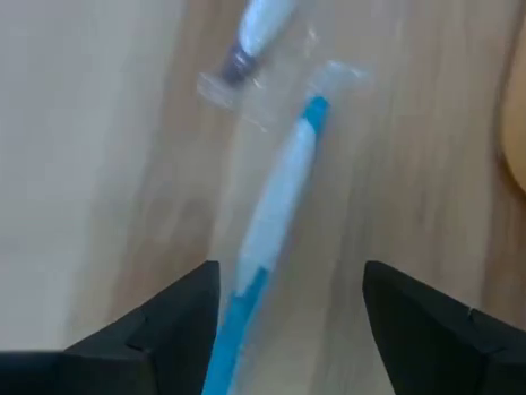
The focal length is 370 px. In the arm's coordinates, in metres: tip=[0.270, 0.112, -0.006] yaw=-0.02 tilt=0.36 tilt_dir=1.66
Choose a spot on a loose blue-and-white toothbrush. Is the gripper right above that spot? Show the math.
Loose blue-and-white toothbrush: pixel (265, 245)
Spot straight below the gripper: (297, 266)
Offset right in the image ≈ -0.010 m
Offset up in the image ≈ 0.007 m
Image right, in the arm's axes = (cos(yaw), sin(yaw)) = (cos(-0.02), sin(-0.02)) = (1.000, -0.020)
Image up, in the arm's axes = (-sin(yaw), cos(yaw)) = (0.020, 1.000)
Move = offset right × image right + offset up × image up = -0.010 × (1.000, -0.020) + 0.007 × (0.020, 1.000) = (-0.010, 0.007) m
Goal = tip + move = (0.270, 0.112) + (-0.010, 0.007) = (0.260, 0.119) m
Length of the move = √((-0.010)² + 0.007²) = 0.012 m
Lined up (within 0.02 m)? 0.012 < 0.02, so yes
